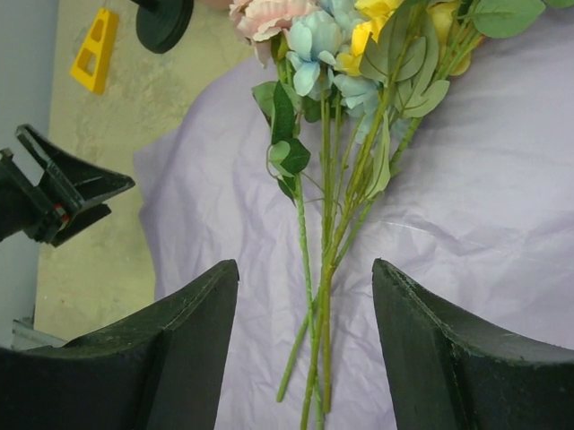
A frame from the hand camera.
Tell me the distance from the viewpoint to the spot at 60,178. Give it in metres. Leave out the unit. 0.403
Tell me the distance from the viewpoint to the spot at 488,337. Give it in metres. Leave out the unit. 0.073
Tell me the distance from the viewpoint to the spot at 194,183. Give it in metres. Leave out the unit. 0.464
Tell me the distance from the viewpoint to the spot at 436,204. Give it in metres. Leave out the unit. 0.306
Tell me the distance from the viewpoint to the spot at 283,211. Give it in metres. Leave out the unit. 0.396
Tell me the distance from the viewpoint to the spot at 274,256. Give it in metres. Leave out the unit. 0.398
